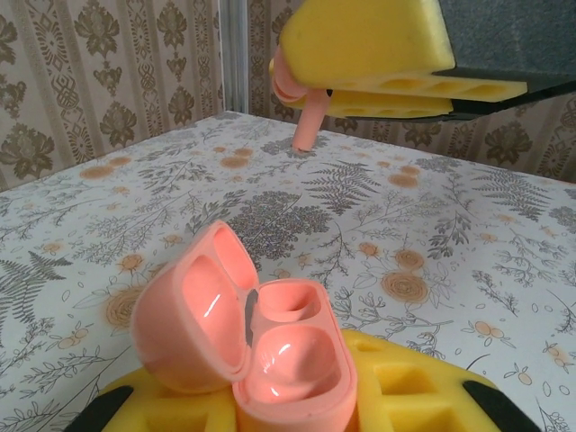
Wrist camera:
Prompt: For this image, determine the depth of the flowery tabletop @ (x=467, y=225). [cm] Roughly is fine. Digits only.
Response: 39

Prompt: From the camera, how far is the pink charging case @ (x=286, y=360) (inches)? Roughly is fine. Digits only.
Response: 3

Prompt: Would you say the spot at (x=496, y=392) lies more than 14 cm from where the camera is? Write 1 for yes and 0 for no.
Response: 0

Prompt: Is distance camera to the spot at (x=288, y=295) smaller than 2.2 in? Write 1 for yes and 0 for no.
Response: 0

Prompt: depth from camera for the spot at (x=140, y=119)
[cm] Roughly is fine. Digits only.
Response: 59

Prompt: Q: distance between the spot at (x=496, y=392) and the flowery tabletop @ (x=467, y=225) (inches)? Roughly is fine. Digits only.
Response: 14

